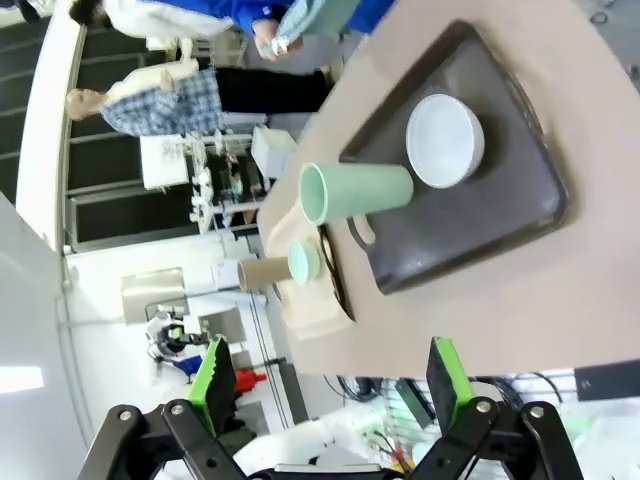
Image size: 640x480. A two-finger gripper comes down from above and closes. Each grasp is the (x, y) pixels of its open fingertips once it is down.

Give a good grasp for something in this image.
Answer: [[333, 160], [340, 224]]

